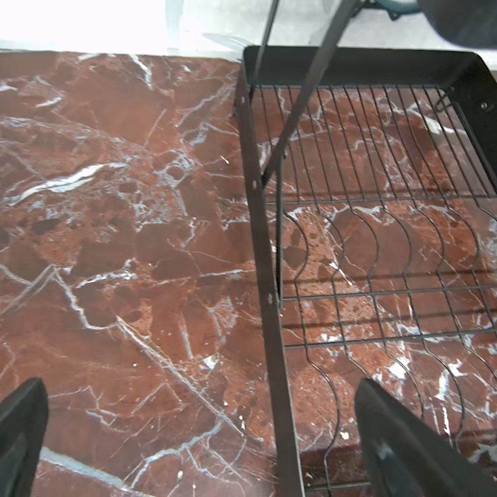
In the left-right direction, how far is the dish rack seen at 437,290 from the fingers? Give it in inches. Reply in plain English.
Lining my fingers up with the dish rack seen at 437,290 takes a sideways move of 8.6 in to the right.
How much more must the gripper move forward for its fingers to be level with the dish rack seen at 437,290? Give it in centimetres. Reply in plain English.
For the fingertips to be even with the dish rack seen at 437,290, the arm must advance 16.6 cm.
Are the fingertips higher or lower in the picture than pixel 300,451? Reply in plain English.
In the picture, the fingertips appear higher than pixel 300,451.
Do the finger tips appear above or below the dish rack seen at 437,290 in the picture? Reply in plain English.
In the picture, the finger tips are below the dish rack seen at 437,290.
